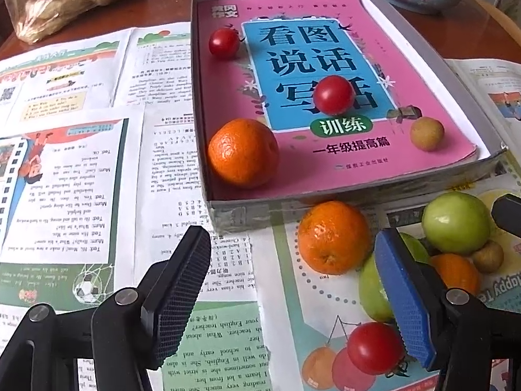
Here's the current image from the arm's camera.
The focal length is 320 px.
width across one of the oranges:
42mm.
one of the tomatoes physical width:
32mm.
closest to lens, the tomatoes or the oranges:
The oranges.
